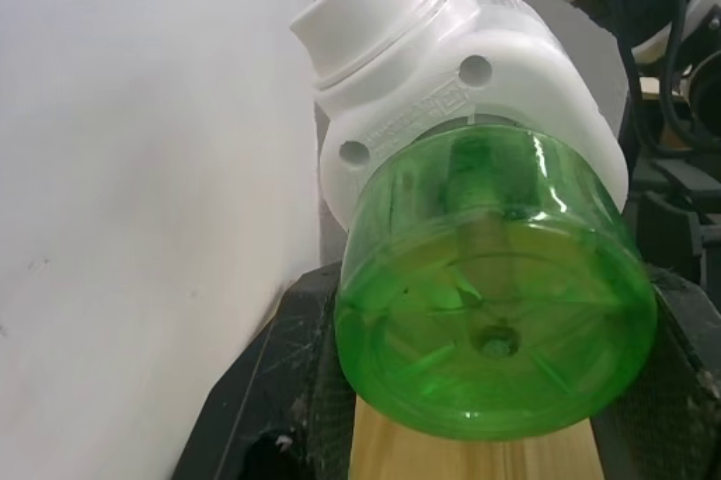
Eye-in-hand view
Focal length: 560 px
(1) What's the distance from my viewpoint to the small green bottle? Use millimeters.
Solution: 68 mm
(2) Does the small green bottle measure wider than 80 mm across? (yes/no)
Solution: no
